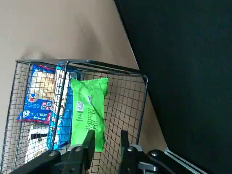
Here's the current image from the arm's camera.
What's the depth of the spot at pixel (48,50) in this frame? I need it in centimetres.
around 50.8 centimetres
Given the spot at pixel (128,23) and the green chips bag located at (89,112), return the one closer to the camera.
the green chips bag located at (89,112)
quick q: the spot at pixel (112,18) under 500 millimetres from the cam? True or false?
false
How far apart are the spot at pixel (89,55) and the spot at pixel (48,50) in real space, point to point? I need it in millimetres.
around 154 millimetres
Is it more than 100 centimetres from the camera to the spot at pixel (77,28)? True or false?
false
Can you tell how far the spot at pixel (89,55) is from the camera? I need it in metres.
around 0.586 metres
